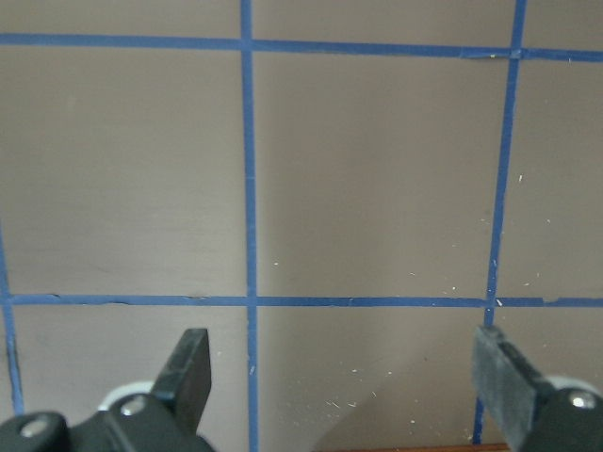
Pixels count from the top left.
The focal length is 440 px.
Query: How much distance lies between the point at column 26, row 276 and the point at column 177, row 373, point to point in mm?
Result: 389
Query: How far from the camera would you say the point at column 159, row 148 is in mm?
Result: 406
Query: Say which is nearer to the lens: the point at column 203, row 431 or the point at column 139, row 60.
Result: point at column 139, row 60
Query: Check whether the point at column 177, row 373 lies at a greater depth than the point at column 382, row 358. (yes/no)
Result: No.
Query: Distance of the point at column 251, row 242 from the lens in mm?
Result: 425
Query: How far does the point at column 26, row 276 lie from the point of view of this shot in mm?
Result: 423
